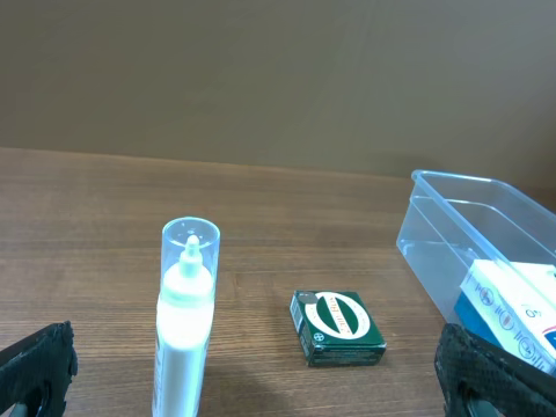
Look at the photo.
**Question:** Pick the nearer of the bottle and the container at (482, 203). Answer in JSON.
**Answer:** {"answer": "bottle"}

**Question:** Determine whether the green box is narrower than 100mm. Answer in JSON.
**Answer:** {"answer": true}

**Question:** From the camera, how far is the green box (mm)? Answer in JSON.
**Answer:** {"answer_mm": 301}

